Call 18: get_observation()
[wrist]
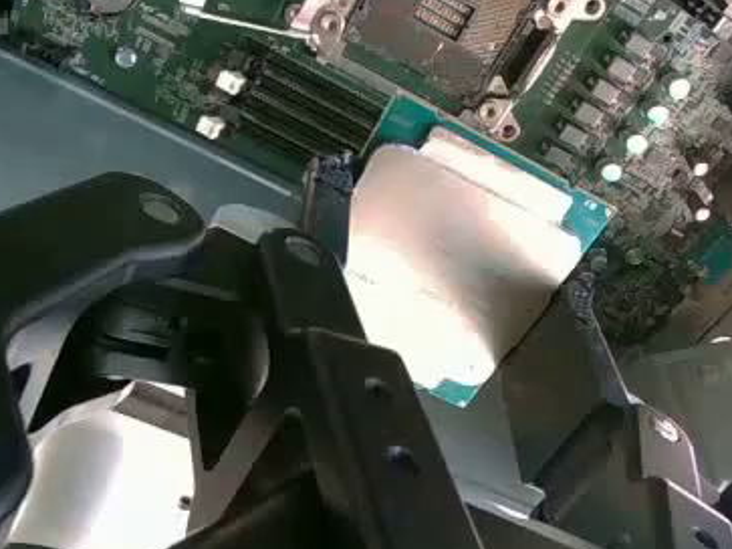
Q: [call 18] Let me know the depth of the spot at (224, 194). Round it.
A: About 31 cm
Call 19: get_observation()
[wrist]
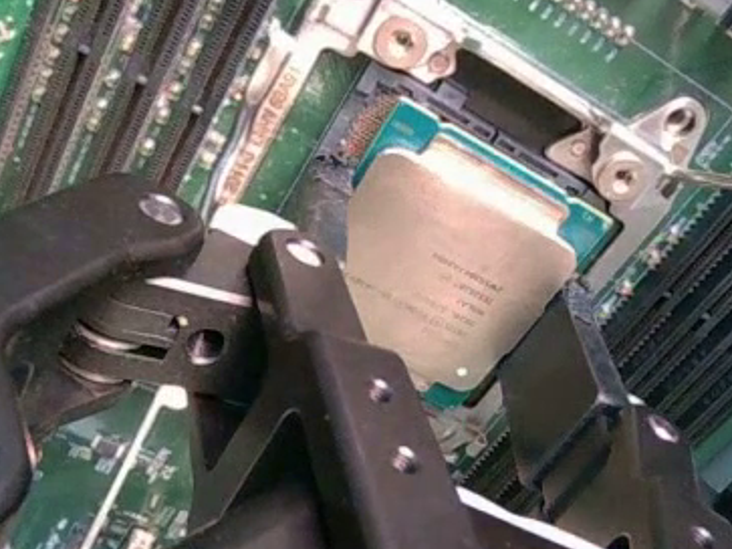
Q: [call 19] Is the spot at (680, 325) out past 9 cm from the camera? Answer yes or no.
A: Yes
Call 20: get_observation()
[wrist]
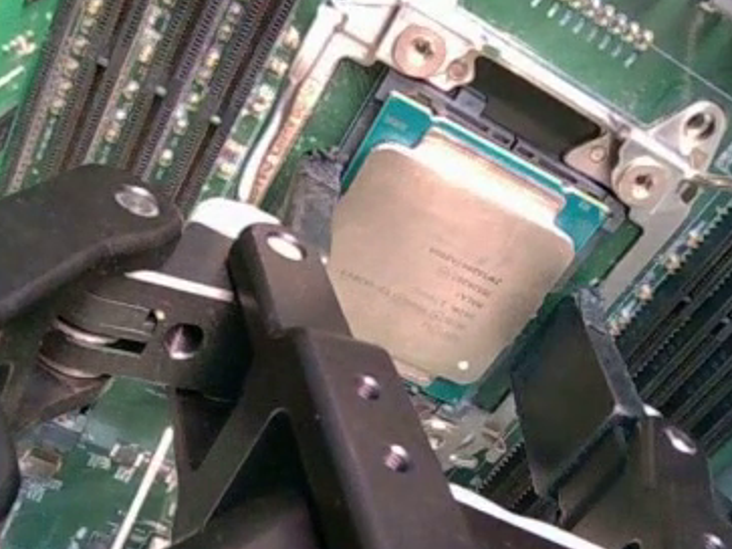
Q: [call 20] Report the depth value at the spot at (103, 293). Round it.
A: About 10 cm
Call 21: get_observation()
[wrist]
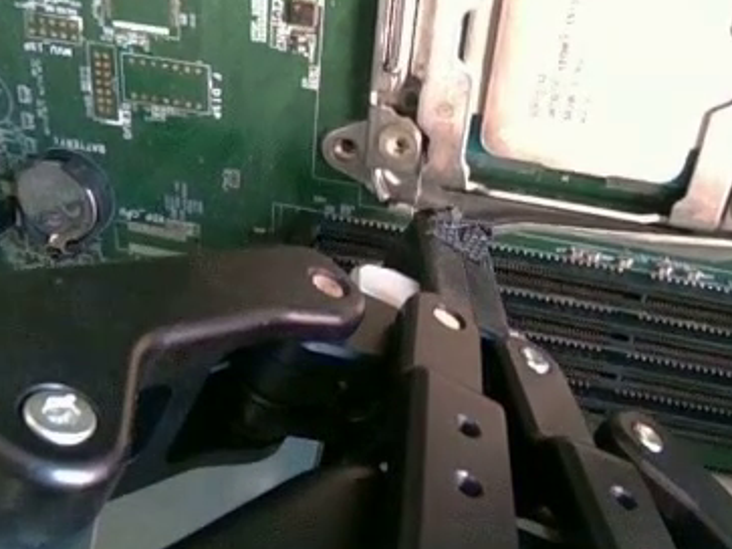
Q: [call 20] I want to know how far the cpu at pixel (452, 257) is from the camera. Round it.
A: About 15 cm
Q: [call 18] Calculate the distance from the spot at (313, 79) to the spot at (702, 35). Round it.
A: About 15 cm
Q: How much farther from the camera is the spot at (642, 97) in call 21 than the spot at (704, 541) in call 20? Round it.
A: 5 cm
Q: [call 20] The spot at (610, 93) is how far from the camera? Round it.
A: About 14 cm
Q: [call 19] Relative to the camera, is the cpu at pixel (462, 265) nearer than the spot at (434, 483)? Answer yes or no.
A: No
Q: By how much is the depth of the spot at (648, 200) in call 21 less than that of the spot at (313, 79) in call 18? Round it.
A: 16 cm
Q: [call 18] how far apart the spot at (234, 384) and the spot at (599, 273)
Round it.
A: About 28 cm
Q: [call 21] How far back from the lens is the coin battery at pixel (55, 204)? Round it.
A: About 19 cm
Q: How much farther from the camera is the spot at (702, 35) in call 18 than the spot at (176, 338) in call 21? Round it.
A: 21 cm
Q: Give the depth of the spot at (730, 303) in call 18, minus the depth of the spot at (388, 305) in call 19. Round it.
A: 18 cm
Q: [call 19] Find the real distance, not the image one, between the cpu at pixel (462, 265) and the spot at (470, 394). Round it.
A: About 4 cm
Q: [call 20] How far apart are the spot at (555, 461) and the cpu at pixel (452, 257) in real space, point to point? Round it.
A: About 4 cm
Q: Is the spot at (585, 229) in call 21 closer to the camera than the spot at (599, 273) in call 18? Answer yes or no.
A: Yes
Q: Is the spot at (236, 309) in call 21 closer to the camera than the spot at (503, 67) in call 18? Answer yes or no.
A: Yes
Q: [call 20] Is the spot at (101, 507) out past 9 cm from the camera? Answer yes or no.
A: Yes
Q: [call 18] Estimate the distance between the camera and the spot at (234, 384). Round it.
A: About 11 cm
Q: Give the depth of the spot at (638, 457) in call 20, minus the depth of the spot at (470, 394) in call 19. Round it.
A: -7 cm
